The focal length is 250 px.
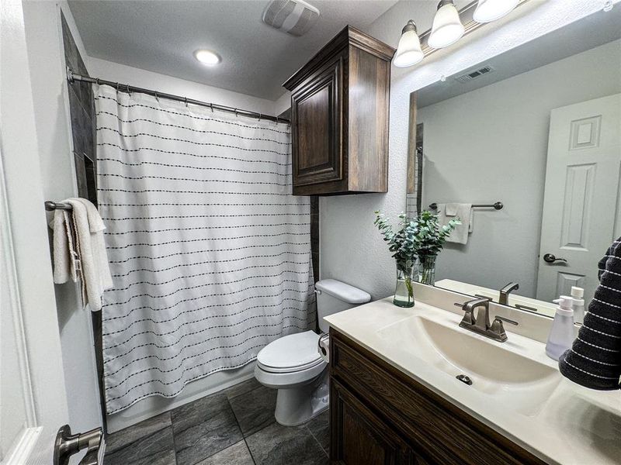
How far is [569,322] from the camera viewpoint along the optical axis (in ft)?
2.46

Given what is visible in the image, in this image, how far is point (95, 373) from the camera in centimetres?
138

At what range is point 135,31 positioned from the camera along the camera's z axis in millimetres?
1413

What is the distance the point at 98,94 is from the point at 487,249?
2033 mm

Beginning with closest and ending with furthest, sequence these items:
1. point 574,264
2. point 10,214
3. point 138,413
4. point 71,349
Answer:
point 10,214
point 574,264
point 71,349
point 138,413

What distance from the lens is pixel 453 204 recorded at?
1.15m

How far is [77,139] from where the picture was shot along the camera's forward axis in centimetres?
130

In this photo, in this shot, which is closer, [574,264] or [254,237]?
[574,264]

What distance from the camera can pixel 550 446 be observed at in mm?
501

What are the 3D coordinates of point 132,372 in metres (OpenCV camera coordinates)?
(-1.07, 0.84, 1.50)

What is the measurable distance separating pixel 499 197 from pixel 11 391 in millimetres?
1392

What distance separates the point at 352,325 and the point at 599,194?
0.92 m

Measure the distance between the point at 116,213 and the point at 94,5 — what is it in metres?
1.04

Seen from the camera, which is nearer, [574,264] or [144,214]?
[574,264]

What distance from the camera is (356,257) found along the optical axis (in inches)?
65.1

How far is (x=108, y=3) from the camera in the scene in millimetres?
1223

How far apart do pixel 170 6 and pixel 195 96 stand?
2.54ft

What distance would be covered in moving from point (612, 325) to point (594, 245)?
0.47m

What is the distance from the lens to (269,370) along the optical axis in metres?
1.38

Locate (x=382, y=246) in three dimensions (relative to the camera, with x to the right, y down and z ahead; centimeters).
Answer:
(42, 8, 147)

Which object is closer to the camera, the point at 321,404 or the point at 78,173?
the point at 78,173

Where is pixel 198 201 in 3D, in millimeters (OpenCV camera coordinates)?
(-720, -197, 1593)

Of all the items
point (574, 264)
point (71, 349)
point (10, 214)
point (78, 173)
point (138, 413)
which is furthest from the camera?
point (138, 413)
